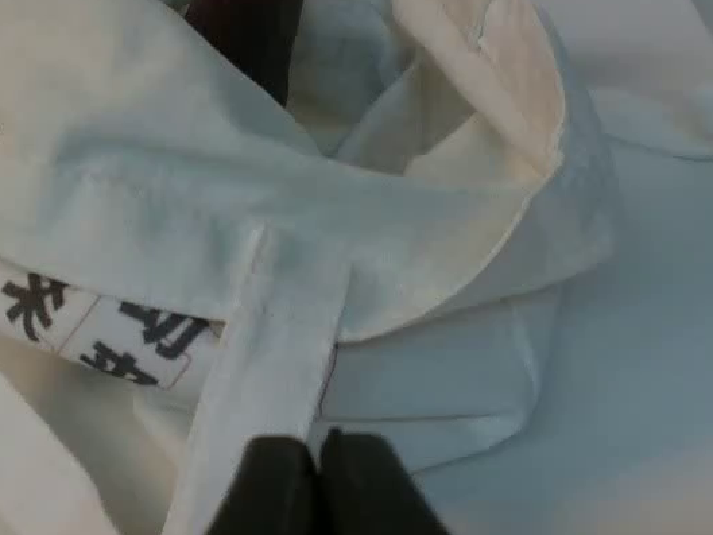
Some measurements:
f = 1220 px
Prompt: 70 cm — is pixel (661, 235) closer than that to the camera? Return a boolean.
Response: true

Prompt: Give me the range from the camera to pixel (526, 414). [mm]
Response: 300 mm

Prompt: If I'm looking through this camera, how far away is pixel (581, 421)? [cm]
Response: 32.3 cm

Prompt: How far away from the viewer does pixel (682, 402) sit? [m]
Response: 0.330 m

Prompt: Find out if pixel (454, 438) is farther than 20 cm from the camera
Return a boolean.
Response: true

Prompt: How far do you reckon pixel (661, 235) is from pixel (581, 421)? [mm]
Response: 86 mm

